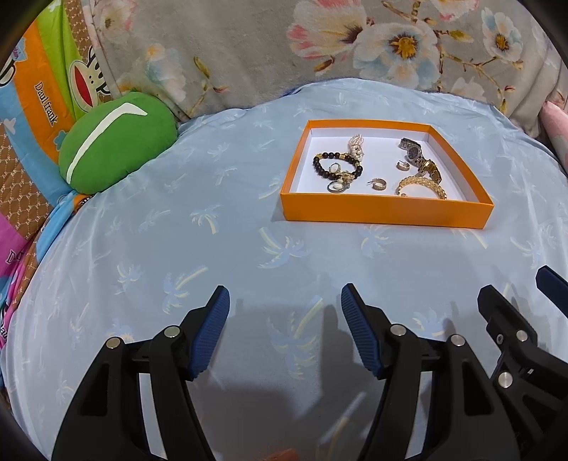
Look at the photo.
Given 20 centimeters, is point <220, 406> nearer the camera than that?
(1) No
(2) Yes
(2)
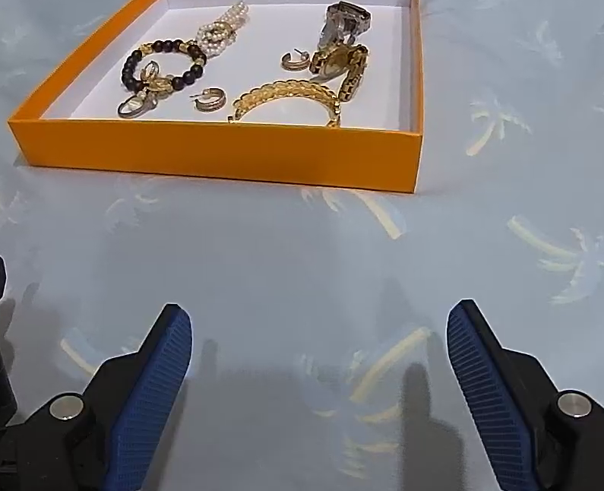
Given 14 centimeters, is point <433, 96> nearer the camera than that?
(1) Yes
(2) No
(2)
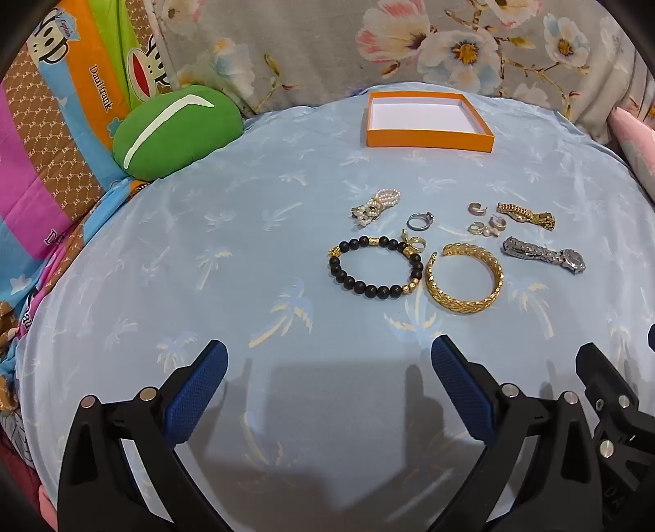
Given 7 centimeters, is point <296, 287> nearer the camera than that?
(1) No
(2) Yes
(1)
